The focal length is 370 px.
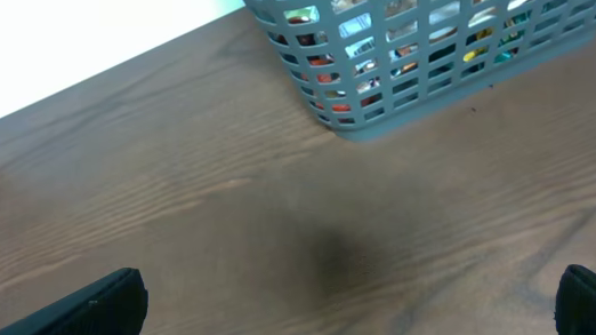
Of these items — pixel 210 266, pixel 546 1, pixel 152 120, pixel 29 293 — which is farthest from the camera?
pixel 152 120

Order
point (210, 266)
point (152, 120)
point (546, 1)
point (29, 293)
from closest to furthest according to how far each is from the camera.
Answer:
point (546, 1)
point (210, 266)
point (29, 293)
point (152, 120)

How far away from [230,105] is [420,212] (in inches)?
11.63

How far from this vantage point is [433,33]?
29.6cm

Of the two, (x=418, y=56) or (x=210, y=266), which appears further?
(x=210, y=266)

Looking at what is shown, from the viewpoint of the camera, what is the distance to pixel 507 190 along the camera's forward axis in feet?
1.094

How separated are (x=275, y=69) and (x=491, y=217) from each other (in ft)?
1.121

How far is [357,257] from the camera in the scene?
0.345 meters

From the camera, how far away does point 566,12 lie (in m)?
0.324

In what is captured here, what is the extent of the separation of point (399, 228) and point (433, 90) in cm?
14.0

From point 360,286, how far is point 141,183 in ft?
1.016

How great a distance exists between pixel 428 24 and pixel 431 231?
0.593 ft

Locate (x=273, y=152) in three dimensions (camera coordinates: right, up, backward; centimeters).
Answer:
(-2.8, 1.8, -44.4)

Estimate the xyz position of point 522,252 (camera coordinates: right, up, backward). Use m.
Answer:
(0.190, -0.072, -0.303)

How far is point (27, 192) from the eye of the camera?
54.3 cm

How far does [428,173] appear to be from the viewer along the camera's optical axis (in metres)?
0.368

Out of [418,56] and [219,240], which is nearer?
[418,56]

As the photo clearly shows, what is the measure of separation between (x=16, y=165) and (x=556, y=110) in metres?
0.732

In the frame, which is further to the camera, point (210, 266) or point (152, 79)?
point (152, 79)

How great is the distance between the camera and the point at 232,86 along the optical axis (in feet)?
1.749

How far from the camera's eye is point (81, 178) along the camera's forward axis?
1.719 ft

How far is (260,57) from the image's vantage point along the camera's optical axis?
1.804 ft

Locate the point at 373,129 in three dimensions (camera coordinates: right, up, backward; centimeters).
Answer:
(8.2, 4.1, -39.6)
